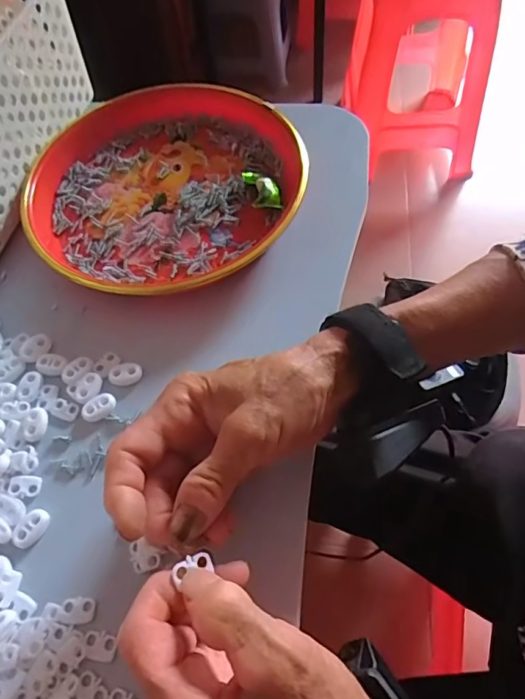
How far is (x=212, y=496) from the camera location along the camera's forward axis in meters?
0.221

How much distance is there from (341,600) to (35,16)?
0.944 m

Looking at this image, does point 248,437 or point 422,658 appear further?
point 422,658

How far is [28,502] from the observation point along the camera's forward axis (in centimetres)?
29.2

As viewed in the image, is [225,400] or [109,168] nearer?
[225,400]

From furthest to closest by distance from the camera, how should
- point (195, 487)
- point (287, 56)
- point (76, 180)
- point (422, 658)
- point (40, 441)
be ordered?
point (287, 56)
point (422, 658)
point (76, 180)
point (40, 441)
point (195, 487)

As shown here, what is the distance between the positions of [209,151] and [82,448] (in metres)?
0.273

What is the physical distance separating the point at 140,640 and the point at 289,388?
12.0 centimetres

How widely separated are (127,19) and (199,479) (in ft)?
6.777

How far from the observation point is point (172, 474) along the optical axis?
9.72 inches

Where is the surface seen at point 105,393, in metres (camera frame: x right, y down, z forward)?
(-0.103, 0.029, 0.321)

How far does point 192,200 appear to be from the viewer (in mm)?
397

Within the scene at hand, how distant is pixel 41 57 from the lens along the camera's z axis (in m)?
0.392

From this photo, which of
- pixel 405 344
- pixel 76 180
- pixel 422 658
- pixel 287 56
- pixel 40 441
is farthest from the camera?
pixel 287 56

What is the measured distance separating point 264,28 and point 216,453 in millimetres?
1844

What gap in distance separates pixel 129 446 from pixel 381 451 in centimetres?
13.5

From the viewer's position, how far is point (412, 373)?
0.249m

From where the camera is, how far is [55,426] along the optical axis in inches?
12.52

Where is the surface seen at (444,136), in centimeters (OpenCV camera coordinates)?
(49.0, -57.4, 131.7)

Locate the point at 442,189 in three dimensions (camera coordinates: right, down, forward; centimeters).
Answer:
(53.2, -47.4, 144.4)

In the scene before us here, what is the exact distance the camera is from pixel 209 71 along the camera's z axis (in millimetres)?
1919

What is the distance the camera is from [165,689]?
181 mm

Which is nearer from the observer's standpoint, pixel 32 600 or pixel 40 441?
pixel 32 600
